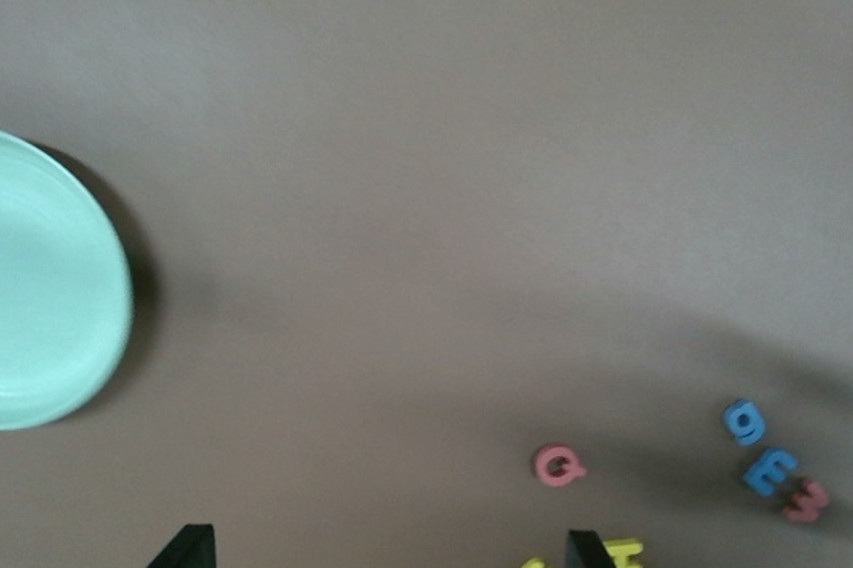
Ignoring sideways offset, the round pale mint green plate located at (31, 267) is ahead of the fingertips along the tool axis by 24.2 cm.
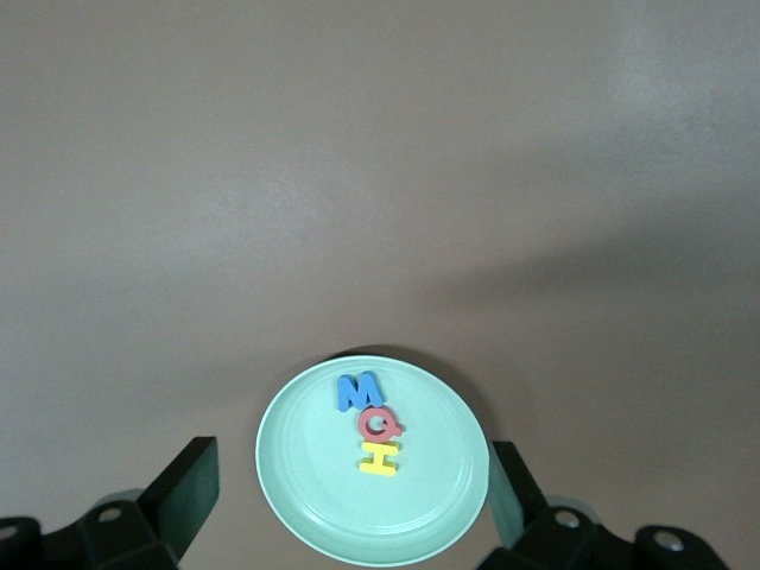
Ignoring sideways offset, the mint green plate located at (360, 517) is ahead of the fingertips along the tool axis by 24.4 cm.
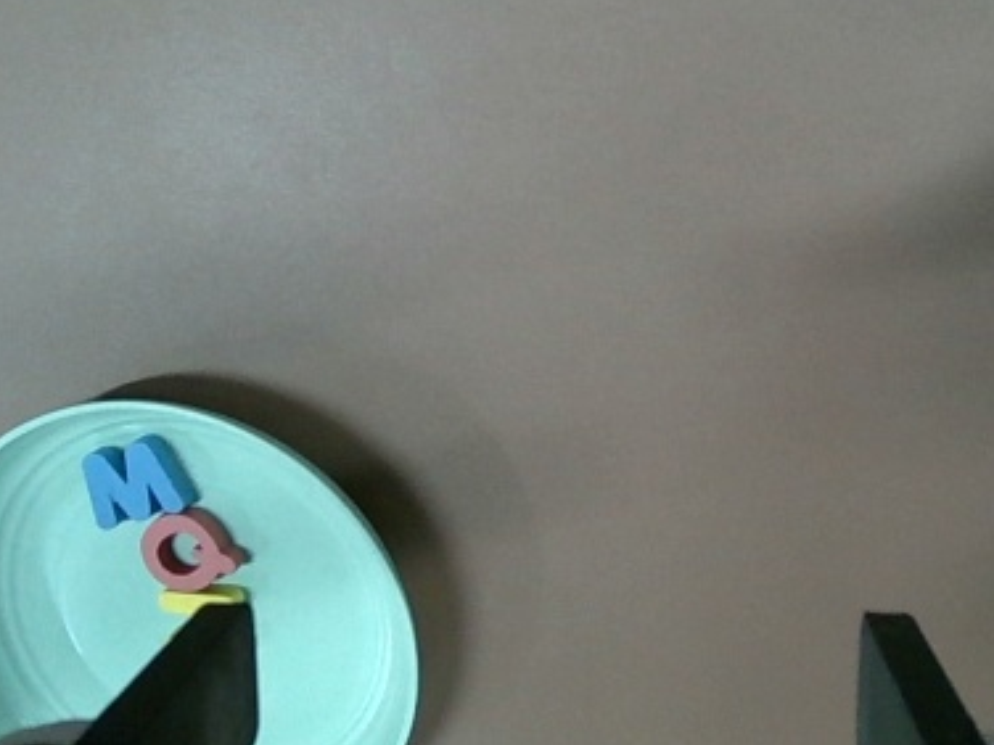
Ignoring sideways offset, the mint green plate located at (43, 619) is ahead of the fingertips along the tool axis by 24.5 cm.
